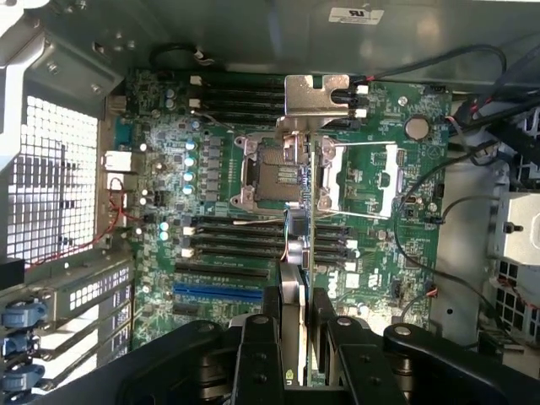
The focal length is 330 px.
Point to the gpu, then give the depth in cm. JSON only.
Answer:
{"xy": [305, 245], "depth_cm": 15.2}

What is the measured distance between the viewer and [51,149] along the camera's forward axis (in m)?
0.23

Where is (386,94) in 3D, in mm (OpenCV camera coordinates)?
(106, -102, 299)

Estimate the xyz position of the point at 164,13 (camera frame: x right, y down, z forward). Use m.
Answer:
(-0.068, -0.124, 0.212)

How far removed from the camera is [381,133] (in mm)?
301

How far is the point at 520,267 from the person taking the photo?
0.913 feet

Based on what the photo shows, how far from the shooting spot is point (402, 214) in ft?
0.99

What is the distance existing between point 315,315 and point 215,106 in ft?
0.76

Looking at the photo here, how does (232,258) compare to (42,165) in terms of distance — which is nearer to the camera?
(42,165)

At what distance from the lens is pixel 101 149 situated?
288 mm

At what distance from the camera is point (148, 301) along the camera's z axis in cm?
32.8

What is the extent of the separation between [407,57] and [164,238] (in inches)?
10.13

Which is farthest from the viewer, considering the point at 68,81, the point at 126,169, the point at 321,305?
the point at 126,169

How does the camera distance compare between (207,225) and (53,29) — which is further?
(207,225)

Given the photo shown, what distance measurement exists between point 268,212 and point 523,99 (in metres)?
0.25

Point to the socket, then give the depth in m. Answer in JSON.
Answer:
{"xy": [270, 173], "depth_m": 0.308}

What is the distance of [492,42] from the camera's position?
21.5 cm

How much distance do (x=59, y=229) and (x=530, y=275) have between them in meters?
0.37

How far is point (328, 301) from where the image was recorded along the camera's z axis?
0.13m
